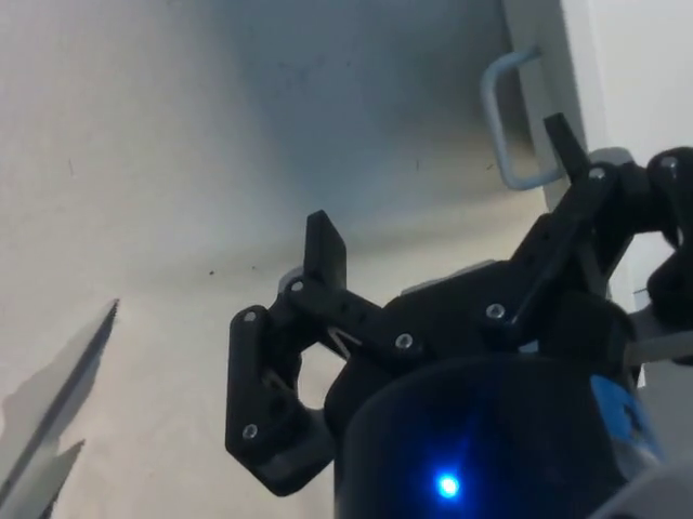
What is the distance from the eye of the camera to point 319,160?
1.679 feet

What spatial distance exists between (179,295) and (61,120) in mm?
149

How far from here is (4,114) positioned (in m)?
0.404

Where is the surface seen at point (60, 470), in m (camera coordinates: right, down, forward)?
(-0.218, 0.151, 0.500)

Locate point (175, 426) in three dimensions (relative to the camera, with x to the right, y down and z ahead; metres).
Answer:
(-0.141, 0.127, 0.540)

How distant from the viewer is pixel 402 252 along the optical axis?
0.580 meters

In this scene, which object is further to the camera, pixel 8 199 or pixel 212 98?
pixel 212 98

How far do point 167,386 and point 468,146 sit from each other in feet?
1.054

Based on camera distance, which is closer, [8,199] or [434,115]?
[8,199]

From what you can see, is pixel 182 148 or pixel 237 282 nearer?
pixel 182 148

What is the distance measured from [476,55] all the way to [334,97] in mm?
132

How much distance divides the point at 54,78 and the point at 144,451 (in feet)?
0.964

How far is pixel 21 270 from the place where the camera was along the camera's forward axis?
442mm

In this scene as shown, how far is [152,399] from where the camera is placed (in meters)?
0.521

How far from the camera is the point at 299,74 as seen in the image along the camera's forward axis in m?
0.479

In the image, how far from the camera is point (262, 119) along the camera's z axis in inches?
18.83

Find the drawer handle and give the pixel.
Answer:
[495,119]

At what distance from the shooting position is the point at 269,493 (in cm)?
61.2
